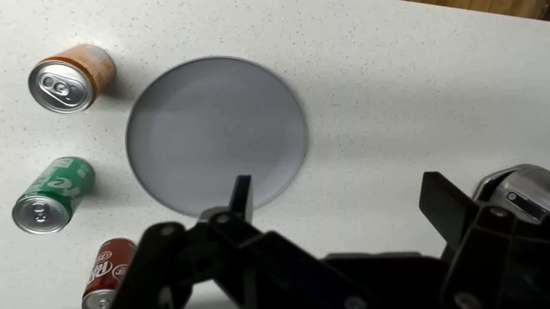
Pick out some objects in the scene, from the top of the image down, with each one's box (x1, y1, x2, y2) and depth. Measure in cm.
- gray round plate: [126, 57, 307, 217]; 45.8 cm
- silver metal object: [28, 60, 94, 114]; 30.4 cm
- green soda can: [12, 157, 95, 234]; 35.1 cm
- silver metal object: [473, 164, 550, 223]; 61.6 cm
- silver metal object: [12, 196, 70, 234]; 35.1 cm
- red soda can: [82, 238, 136, 309]; 46.6 cm

